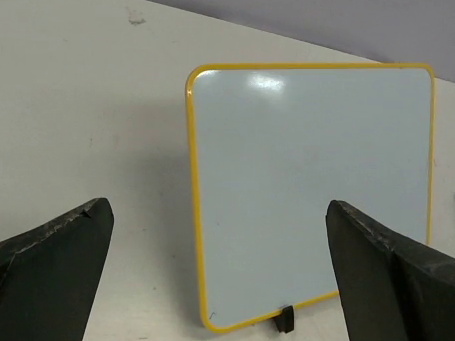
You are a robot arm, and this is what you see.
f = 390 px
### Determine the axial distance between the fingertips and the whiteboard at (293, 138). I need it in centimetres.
Looks like 21.3 centimeters.

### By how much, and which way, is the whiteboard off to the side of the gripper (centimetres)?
7.1 centimeters right.

